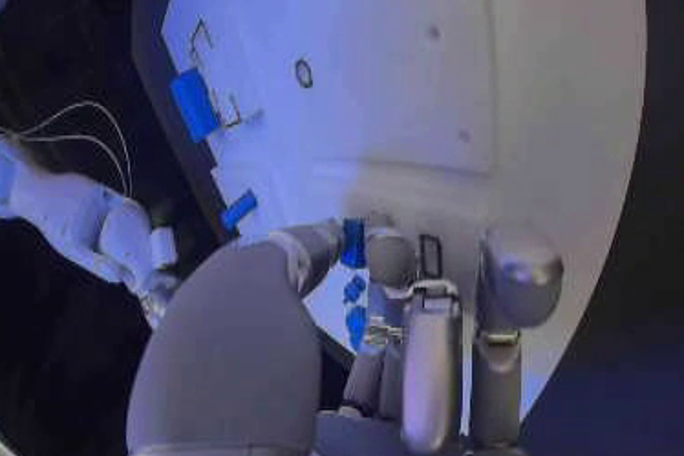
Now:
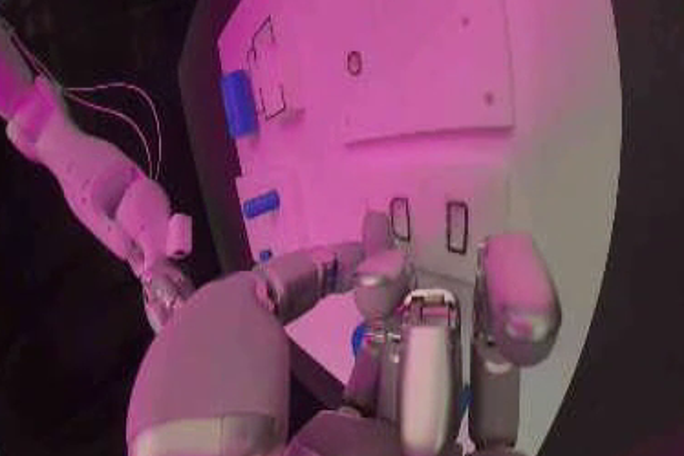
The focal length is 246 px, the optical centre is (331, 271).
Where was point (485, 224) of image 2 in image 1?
[464, 254]
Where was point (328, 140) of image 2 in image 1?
[292, 148]
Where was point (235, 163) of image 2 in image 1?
[207, 156]
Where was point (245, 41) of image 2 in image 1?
[186, 40]
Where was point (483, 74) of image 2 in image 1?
[460, 98]
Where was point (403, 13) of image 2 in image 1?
[352, 12]
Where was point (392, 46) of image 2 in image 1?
[344, 55]
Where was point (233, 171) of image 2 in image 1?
[207, 163]
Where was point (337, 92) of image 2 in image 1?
[291, 101]
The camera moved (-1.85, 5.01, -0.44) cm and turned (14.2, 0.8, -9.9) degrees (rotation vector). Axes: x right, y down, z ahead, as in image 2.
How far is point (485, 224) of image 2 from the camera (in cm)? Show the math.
In image 1: (464, 254)
Lens distortion: too large to triangulate
Depth by eye ~ 11.0 cm
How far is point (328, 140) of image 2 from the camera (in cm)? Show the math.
In image 1: (292, 148)
Lens distortion: too large to triangulate
Depth by eye ~ 18.0 cm
